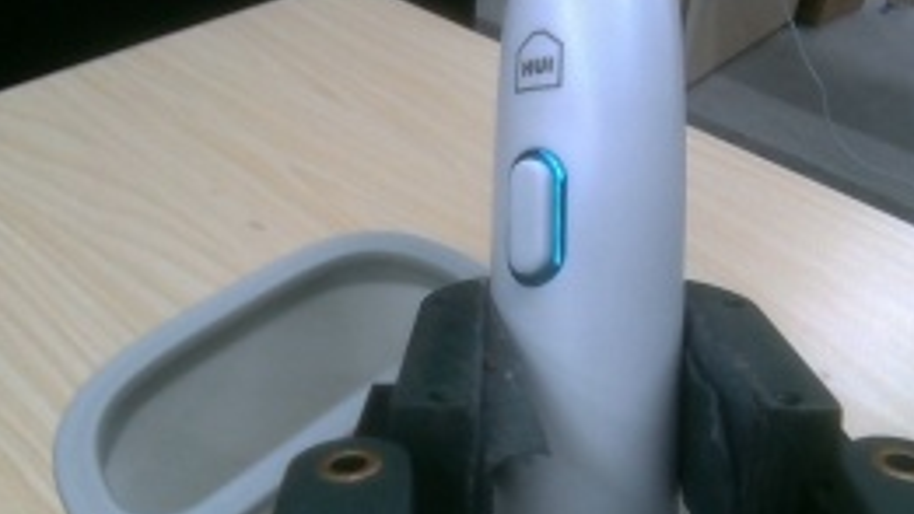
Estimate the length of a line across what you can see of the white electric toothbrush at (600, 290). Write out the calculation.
True size ≈ 2.4 cm
Endpoints: (488, 289), (681, 291)
Apparent size = sqrt((681 - 488)^2 + (291 - 289)^2) = 193 px
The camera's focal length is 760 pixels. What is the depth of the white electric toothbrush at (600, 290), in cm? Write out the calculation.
Distance from the camera = focal length * true size / apparent size = 760 * 2.4 / 193 = 9.5 cm
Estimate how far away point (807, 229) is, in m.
0.339
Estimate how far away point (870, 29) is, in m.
2.084
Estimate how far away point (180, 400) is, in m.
0.129
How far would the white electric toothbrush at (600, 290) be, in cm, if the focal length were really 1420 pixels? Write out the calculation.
Distance from the camera = focal length * true size / apparent size = 1420 * 2.4 / 193 = 17.7 cm
